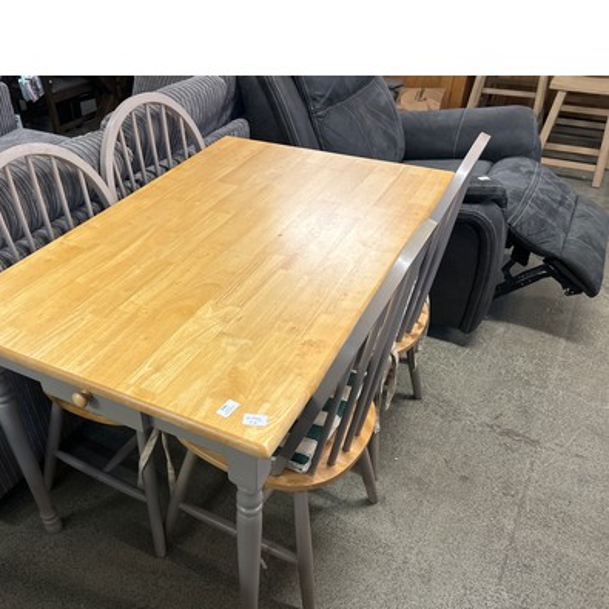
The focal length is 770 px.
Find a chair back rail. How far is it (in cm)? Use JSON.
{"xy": [358, 361], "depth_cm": 151.1}
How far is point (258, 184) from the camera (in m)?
2.032
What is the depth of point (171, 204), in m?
1.953
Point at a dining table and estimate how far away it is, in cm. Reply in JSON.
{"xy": [201, 309], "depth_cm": 158.4}
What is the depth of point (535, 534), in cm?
202.4
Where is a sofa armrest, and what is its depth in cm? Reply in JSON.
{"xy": [467, 128], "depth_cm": 293.4}
